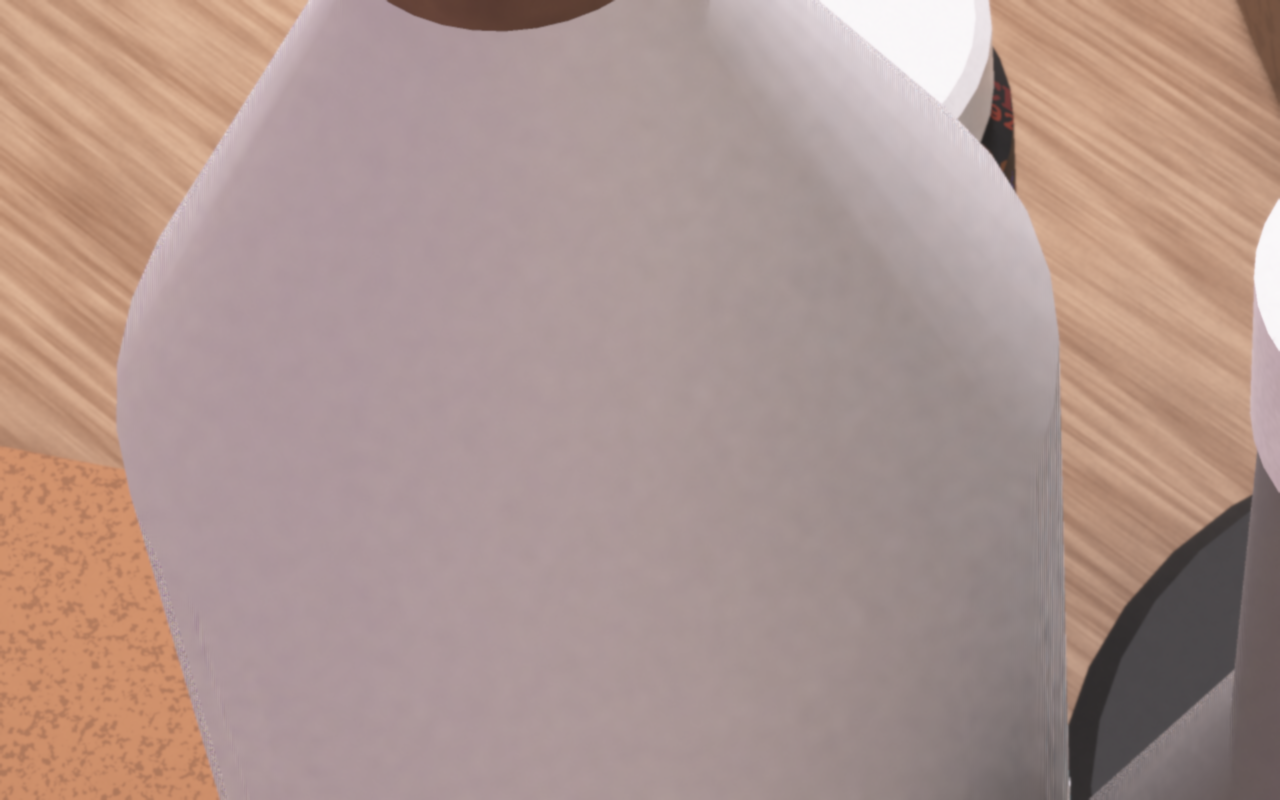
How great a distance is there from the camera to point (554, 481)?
0.404m

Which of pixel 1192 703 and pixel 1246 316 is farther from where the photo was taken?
pixel 1246 316

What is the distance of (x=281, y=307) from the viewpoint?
41.0cm

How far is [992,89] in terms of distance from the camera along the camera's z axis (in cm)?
60.7

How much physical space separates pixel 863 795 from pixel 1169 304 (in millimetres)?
306

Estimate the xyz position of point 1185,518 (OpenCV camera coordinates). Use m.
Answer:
(0.081, 0.018, 0.707)

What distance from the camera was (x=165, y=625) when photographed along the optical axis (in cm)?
63.3

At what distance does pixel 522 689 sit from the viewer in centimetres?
41.3

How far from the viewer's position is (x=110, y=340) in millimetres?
744

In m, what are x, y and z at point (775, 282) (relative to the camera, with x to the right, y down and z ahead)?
(0.012, -0.010, 0.404)

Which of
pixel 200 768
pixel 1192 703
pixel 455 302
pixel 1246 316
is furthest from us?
pixel 1246 316

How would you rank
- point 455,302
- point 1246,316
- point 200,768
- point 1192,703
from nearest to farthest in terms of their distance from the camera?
point 455,302, point 200,768, point 1192,703, point 1246,316

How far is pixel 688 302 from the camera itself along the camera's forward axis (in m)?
0.400

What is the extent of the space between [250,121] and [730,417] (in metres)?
0.051

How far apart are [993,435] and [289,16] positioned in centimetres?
37.3

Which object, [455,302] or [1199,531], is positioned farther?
[1199,531]

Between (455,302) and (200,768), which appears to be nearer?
(455,302)

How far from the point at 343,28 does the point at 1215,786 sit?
3.87 inches

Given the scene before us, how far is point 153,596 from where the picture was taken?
636mm

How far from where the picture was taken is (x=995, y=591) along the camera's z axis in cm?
43.1

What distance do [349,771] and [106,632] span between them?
0.685 feet

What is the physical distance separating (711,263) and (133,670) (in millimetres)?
246

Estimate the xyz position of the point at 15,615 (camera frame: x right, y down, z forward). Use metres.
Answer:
(-0.084, 0.029, 0.636)
